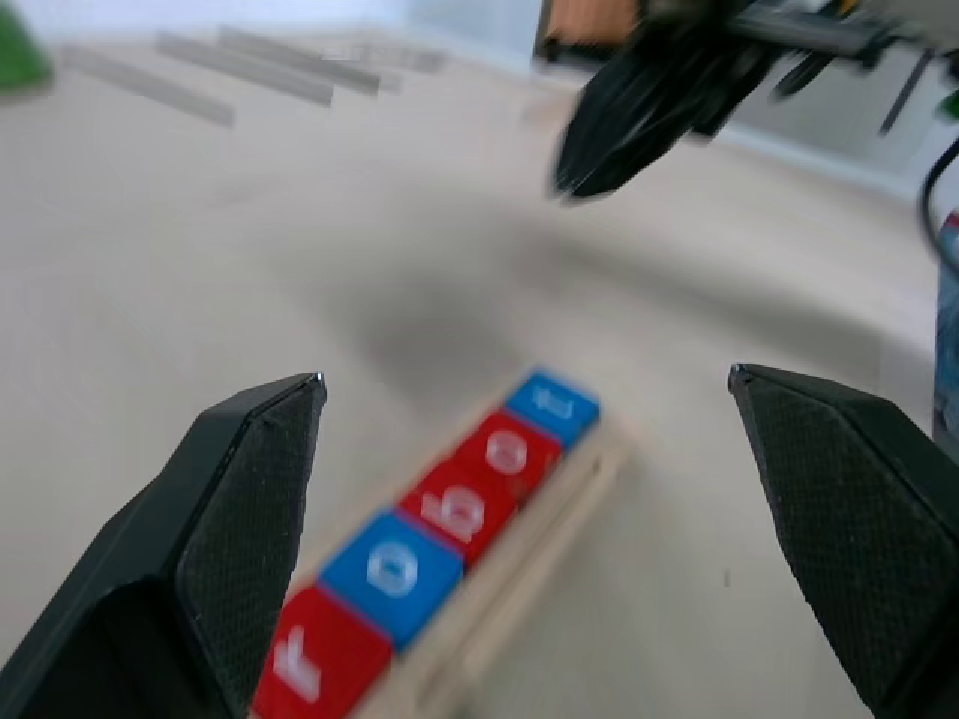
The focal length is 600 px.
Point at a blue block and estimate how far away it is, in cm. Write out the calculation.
Pixel: (394, 572)
Edge pixels: (353, 538), (436, 609)
Apparent span = sqrt((436 - 353)^2 + (609 - 538)^2) = 109 px
Physical span: about 3.1 cm
Depth = focal length * physical span / apparent span = 600 * 3.1 / 109 = 17.1 cm
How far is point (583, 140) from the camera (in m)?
0.193
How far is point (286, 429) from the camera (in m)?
0.086
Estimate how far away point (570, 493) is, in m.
0.210
